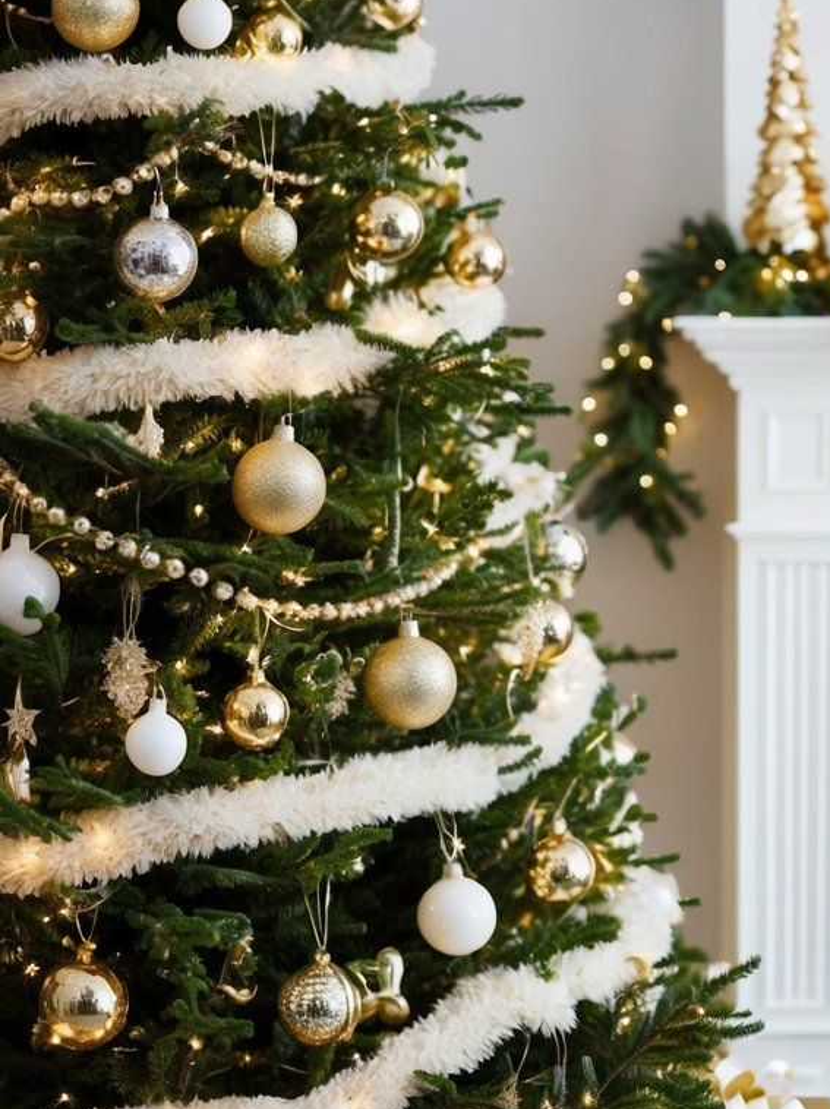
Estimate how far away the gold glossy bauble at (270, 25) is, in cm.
186.7
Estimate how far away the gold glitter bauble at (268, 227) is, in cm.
179.5
